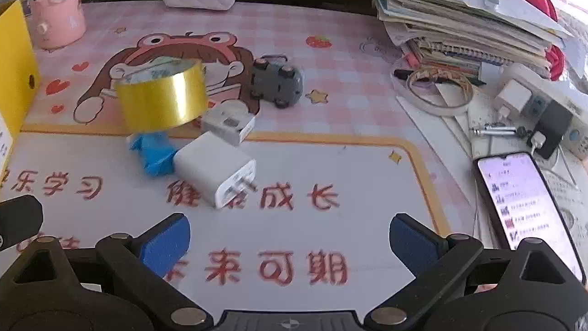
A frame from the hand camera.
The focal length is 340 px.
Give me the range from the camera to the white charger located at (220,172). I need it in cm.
about 24.7 centimetres
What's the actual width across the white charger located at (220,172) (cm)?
about 5.7 centimetres
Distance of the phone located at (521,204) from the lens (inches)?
about 9.9 inches
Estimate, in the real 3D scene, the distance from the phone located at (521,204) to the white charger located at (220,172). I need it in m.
about 0.265 metres
